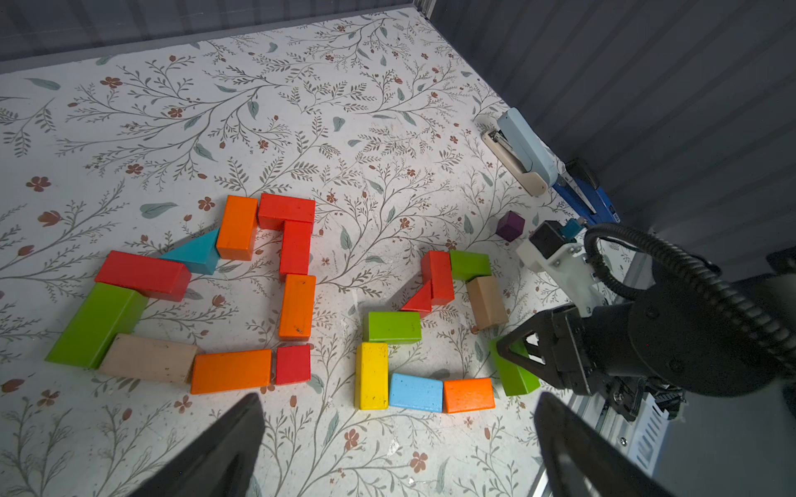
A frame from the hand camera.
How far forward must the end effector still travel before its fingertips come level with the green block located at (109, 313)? Estimated 4.7 inches.
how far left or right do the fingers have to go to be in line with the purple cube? Around 6.9 inches right.
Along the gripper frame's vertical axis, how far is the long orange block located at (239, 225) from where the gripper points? Move the gripper 1.0 inches down.
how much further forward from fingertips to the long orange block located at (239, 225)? Something like 8.2 inches.
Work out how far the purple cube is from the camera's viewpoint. 16.8 inches from the camera.
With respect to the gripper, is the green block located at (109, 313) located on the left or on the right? I'm going with left.
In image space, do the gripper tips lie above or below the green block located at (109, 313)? The gripper tips appear below the green block located at (109, 313) in the photo.
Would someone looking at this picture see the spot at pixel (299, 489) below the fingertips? Yes.
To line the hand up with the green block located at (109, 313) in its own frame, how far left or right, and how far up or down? It's 9.3 inches left and 2.4 inches down in the gripper's frame.
